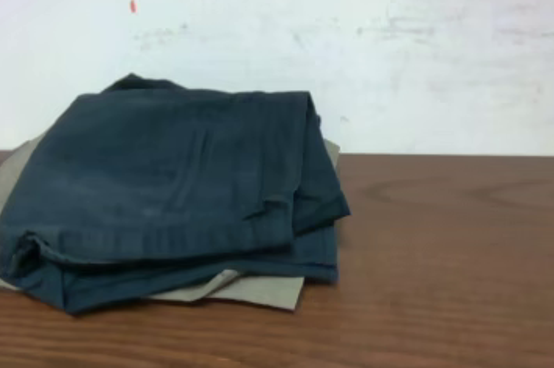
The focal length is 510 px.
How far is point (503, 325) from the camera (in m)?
0.360
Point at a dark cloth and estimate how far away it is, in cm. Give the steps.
Position in the image: (177, 187)
Endpoints: (6, 206), (332, 166)
Span in pixels = √((332 - 6)² + (206 - 166)²) = 328 px
Actual span ≈ 25.6 cm
Depth = focal length × actual span / span in pixels = 510 × 25.6 / 328 = 39.8 cm
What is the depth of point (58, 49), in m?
0.575
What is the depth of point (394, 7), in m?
0.534
